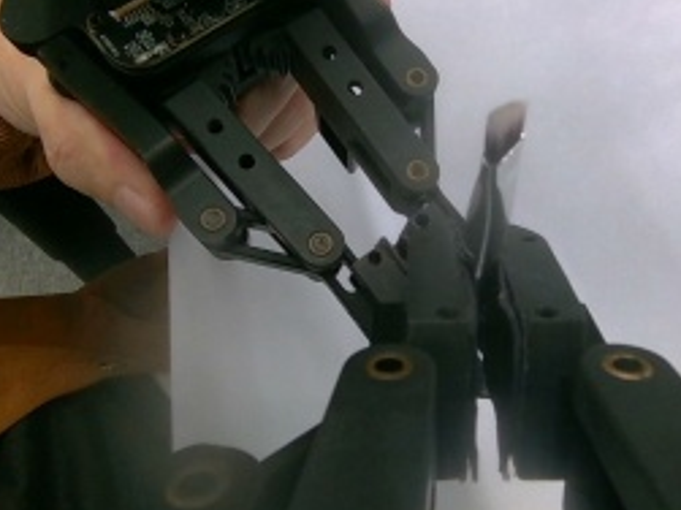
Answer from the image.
Query: the depth at point [630, 118]? Use inches.
Result: Depth: 9.8 inches.
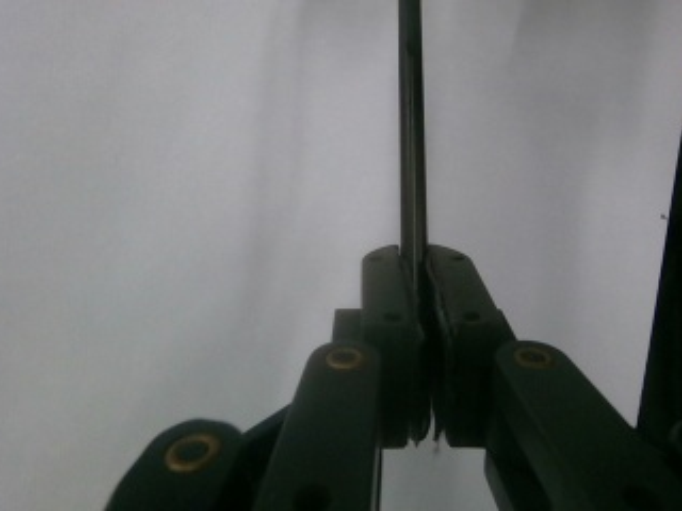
Query: the depth at point [371, 216]? Use inches.
Result: Depth: 6.3 inches.
